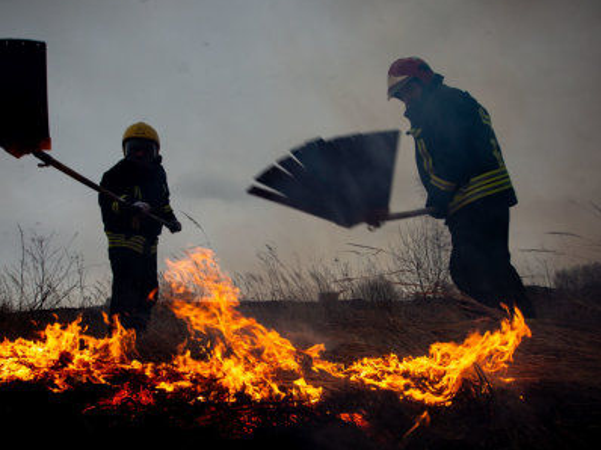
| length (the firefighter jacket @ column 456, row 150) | 0.85 m |
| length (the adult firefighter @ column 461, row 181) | 1.86 m |
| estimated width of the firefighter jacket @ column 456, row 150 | 0.56 m |
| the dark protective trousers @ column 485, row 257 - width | 0.41 m |
